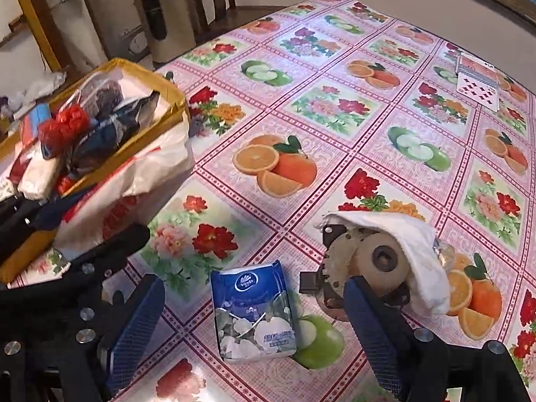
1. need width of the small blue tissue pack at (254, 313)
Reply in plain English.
It's about 5.7 cm across.
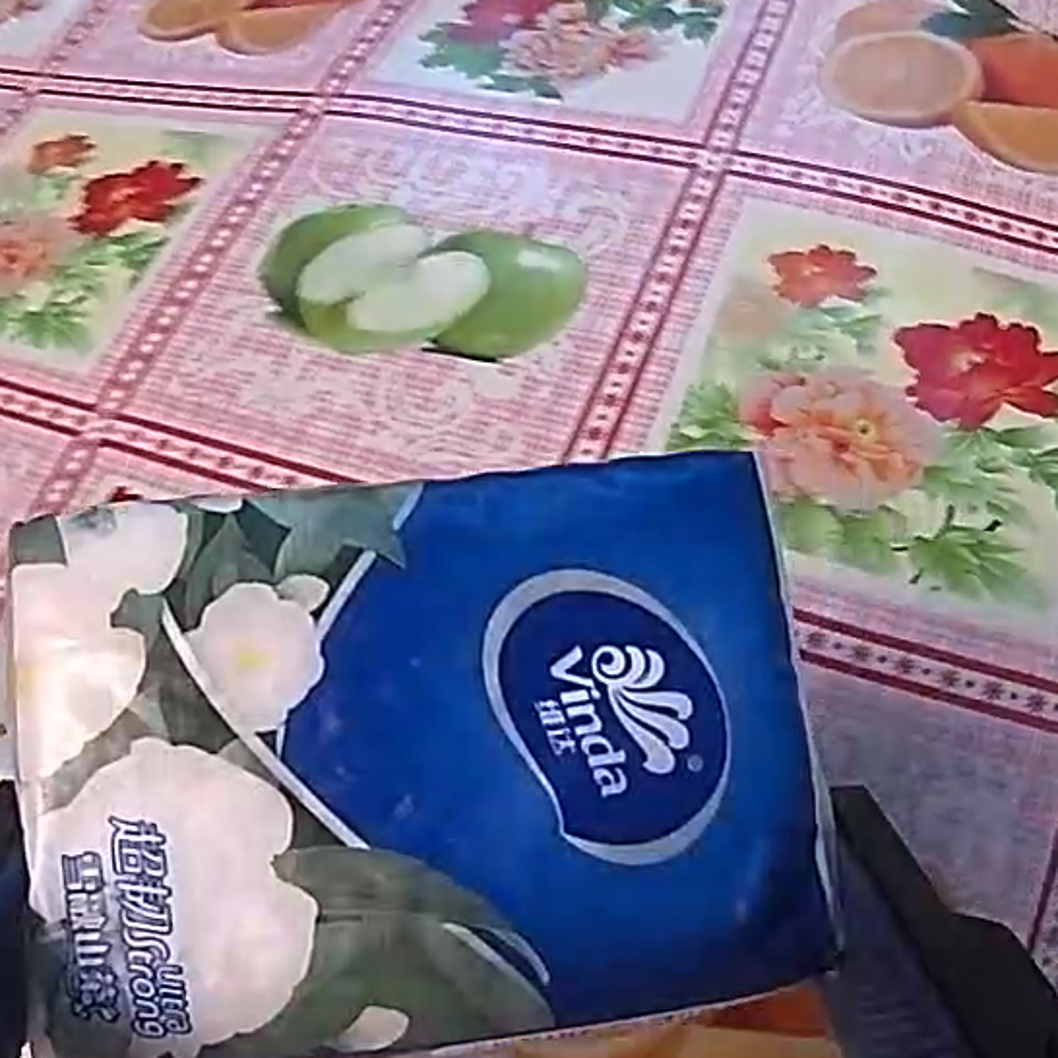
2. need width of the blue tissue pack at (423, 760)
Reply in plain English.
It's about 5.0 cm across.
